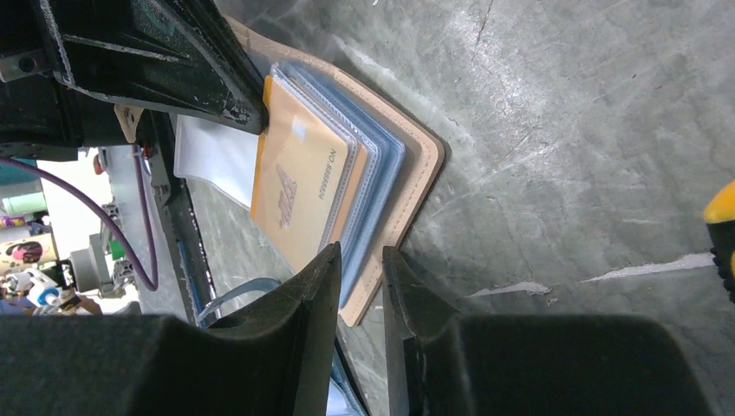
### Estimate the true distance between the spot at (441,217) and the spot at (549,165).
Best guess: 4.2 centimeters.

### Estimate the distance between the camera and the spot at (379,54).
About 14.1 centimeters.

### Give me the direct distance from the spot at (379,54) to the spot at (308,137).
4.2 centimeters or so.

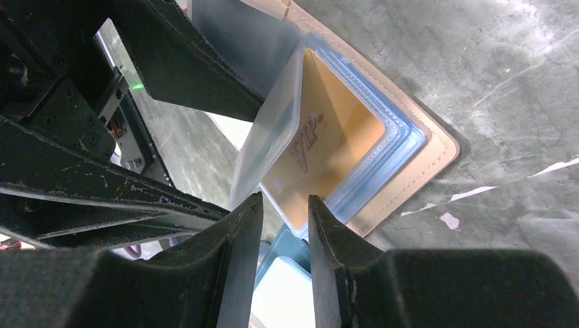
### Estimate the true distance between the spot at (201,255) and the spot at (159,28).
Best guess: 10.9 centimeters.

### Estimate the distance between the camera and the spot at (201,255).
About 7.2 centimeters.

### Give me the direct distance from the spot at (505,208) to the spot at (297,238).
10.7 centimeters or so.

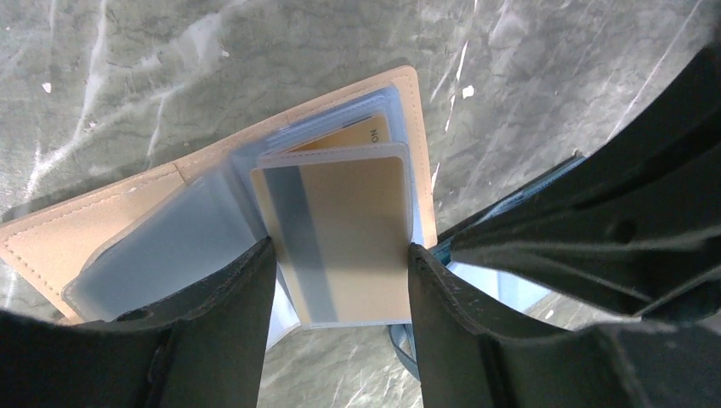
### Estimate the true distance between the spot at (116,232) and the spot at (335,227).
Best guess: 8.0 centimeters.

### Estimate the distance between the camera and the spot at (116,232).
About 13.3 centimeters.

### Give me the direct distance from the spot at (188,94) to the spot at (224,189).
3.8 centimeters or so.

